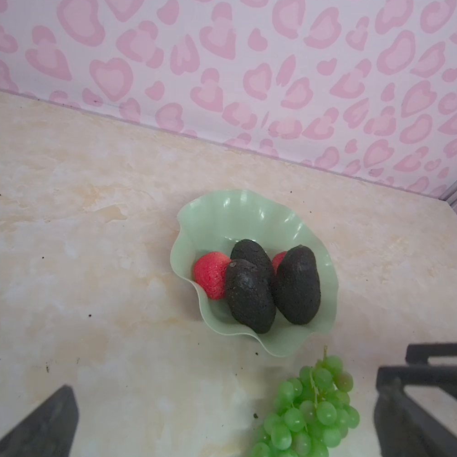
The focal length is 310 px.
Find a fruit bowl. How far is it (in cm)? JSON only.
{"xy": [223, 217], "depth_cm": 44.6}
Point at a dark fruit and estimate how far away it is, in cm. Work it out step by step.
Position in the image: (296, 278)
Edge pixels: (291, 249), (300, 324)
Apparent size = sqrt((300 - 291)^2 + (324 - 249)^2) = 76 px
Actual size ≈ 8.4 cm
Depth = focal length * actual size / apparent size = 310 * 8.4 / 76 = 34.3 cm
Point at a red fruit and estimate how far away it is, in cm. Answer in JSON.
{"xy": [208, 271], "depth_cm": 36.1}
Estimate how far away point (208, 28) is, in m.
0.515
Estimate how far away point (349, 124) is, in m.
0.675
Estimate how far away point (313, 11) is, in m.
0.516
